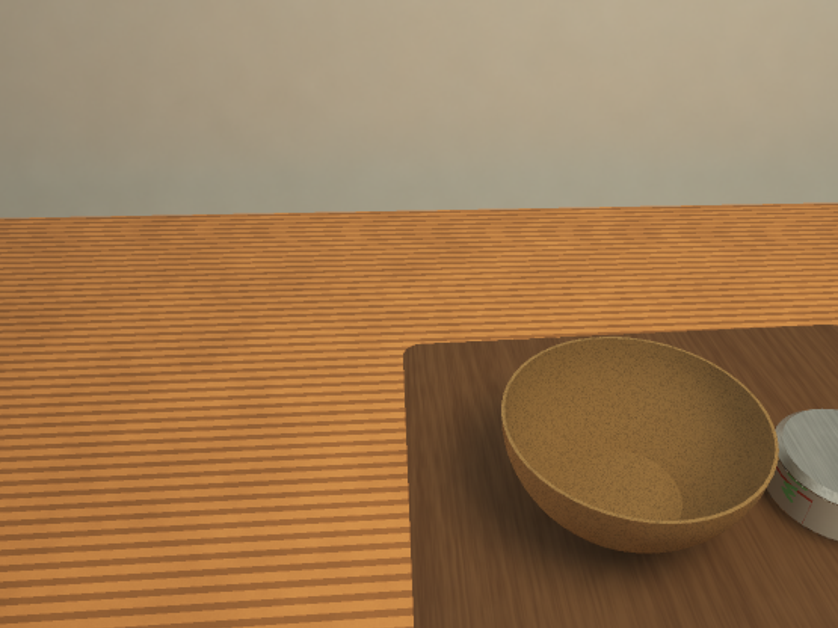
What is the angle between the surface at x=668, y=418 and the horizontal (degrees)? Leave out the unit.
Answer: 54
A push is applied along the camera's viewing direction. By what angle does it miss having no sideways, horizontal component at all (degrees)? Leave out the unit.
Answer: 56
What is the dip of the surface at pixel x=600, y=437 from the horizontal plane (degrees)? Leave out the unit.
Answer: 43
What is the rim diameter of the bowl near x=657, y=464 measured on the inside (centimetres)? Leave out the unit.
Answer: 14.4
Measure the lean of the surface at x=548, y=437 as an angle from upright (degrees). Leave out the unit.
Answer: 41
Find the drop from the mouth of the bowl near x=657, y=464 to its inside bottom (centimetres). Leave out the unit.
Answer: 6.3
